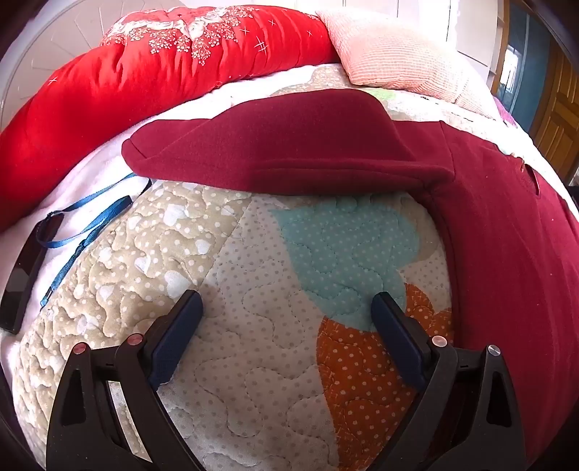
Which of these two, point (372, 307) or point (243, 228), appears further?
point (243, 228)

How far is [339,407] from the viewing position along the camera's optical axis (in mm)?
72

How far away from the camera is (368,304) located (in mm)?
106

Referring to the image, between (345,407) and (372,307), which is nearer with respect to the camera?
(345,407)

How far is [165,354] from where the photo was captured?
6.7cm

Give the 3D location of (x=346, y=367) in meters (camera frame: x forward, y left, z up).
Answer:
(0.085, -0.027, -0.057)

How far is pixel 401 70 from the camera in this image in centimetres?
26.9

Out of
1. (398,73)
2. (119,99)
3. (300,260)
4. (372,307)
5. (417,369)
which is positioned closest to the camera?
(417,369)

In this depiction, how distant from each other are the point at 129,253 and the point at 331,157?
149 millimetres

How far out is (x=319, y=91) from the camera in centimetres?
16.0

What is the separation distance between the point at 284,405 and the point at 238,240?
92 mm

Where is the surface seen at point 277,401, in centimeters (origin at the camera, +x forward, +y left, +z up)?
(7.4, 0.4, -6.7)

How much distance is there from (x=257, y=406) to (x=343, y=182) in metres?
0.134

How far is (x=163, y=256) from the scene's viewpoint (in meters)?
0.120

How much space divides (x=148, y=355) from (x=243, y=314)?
0.167 feet

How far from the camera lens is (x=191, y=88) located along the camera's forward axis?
27.8cm

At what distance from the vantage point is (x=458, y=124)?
0.824 ft
